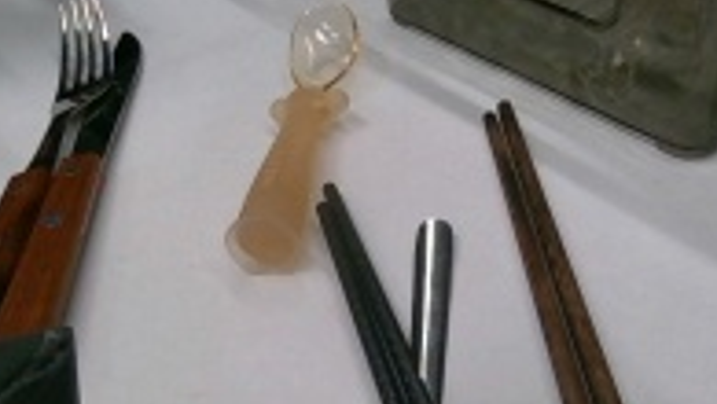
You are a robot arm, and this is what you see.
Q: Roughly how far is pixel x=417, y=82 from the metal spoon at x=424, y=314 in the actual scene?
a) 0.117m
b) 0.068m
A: a
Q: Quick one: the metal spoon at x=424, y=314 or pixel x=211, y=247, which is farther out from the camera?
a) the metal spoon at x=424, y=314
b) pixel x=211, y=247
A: b
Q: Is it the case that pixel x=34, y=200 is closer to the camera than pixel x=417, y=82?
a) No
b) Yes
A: b
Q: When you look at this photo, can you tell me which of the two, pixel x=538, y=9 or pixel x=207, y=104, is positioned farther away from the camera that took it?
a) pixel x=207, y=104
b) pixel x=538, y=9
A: a
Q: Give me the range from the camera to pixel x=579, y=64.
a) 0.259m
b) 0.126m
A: a
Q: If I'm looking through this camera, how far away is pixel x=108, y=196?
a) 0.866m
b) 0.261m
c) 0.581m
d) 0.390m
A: b
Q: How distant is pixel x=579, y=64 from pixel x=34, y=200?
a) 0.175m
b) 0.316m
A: a
